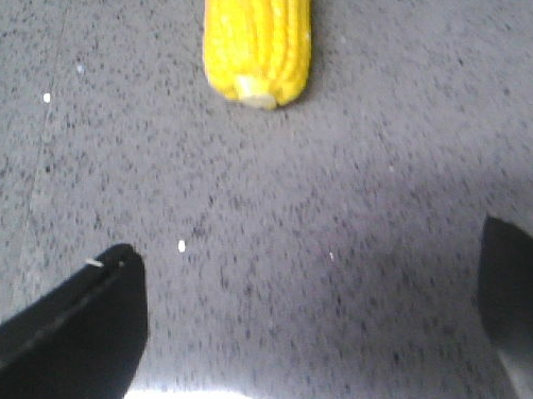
distance from fingertips to the corn near 258,22 = 14.7 centimeters
